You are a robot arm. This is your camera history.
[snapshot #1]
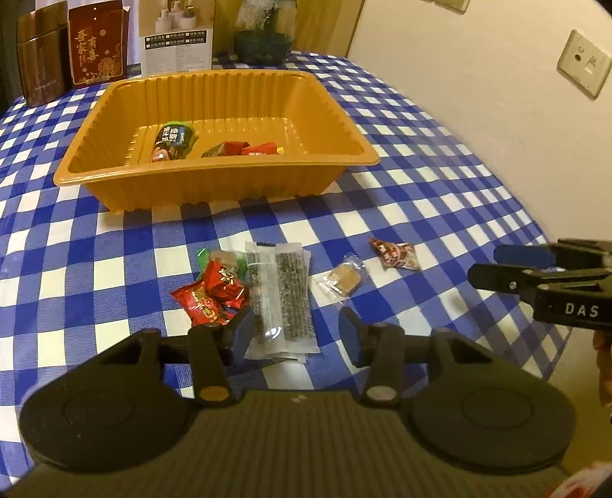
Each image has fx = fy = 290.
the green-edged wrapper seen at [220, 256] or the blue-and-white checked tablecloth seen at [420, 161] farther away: the blue-and-white checked tablecloth
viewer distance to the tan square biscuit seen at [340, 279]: 215 mm
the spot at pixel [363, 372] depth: 180 mm
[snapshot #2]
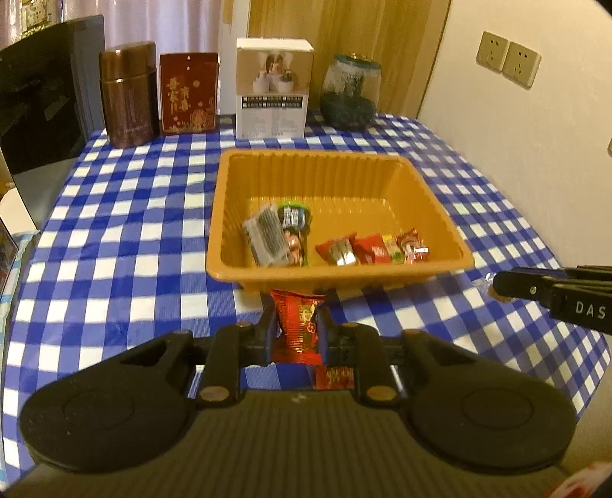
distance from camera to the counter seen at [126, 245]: 302 mm
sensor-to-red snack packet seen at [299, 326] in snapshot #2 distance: 147 mm
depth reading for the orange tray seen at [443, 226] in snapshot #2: 311 mm
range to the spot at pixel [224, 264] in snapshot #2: 242 mm
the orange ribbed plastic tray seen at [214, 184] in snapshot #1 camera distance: 226 mm
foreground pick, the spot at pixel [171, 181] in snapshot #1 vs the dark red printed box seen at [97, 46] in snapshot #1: the spot at pixel [171, 181] in snapshot #1
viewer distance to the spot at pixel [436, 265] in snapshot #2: 260 mm
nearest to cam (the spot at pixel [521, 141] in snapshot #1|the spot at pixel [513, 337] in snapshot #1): the spot at pixel [513, 337] in snapshot #1
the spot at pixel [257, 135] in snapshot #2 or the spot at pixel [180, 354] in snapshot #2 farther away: the spot at pixel [257, 135] in snapshot #2
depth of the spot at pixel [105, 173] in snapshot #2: 392 mm
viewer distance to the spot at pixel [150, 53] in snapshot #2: 374 mm
